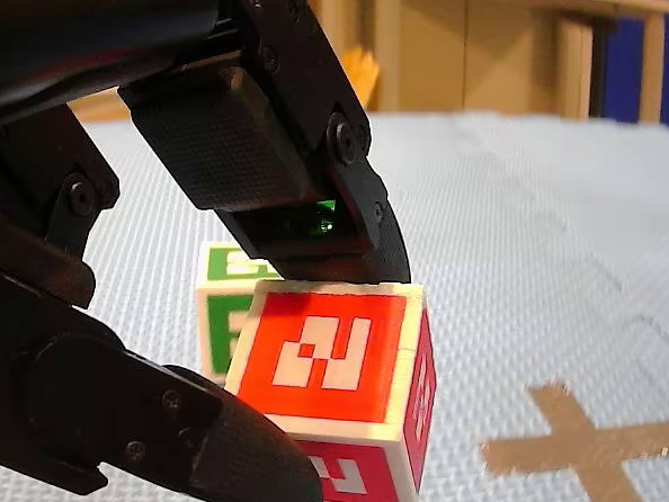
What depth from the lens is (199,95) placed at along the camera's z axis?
10.7 cm

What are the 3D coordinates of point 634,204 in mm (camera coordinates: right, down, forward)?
(166, -27, 389)

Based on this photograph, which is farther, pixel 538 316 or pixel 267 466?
pixel 538 316

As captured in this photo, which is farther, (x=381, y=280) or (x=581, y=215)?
(x=581, y=215)

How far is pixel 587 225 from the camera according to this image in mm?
355

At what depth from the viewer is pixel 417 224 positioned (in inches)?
13.66

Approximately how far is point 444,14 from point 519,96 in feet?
1.254

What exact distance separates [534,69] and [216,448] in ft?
8.189

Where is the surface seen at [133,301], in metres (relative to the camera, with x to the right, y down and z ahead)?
(-0.072, 0.018, 0.270)

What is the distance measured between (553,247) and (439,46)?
214.9cm

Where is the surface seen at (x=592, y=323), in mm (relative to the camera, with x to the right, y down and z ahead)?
(93, 25, 258)

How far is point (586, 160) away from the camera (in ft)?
1.546

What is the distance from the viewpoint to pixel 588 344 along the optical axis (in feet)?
0.799

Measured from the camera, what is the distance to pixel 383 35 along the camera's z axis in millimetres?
1625

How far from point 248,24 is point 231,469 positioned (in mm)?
62

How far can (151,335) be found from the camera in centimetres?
24.4

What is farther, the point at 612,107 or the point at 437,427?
the point at 612,107

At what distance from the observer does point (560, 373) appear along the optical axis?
226 mm

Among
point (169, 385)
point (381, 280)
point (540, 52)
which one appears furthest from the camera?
point (540, 52)

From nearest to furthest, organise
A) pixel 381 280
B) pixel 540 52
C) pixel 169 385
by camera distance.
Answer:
pixel 169 385
pixel 381 280
pixel 540 52

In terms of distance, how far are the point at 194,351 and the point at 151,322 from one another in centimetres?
2.7

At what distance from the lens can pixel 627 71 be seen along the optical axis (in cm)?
245.2

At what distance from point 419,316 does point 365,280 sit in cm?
1.3
